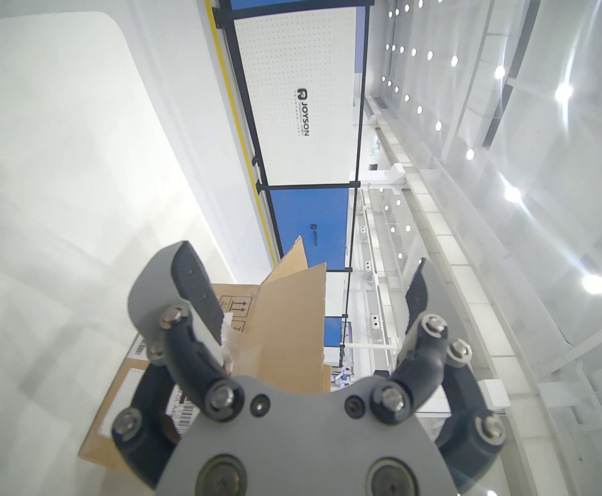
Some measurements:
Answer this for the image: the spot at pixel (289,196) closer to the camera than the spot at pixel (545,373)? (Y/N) Y.
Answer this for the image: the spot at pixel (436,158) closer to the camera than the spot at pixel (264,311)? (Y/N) N.
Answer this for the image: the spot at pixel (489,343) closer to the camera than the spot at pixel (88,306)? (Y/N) N.
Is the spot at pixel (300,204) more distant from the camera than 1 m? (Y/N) Y.
